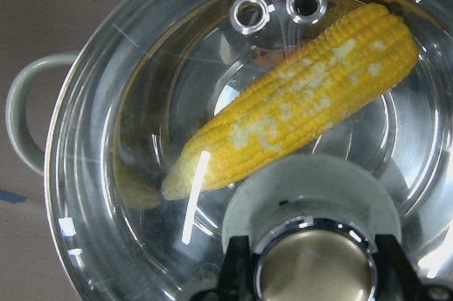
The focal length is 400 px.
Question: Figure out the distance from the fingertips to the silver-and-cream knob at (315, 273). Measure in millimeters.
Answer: approximately 22 mm

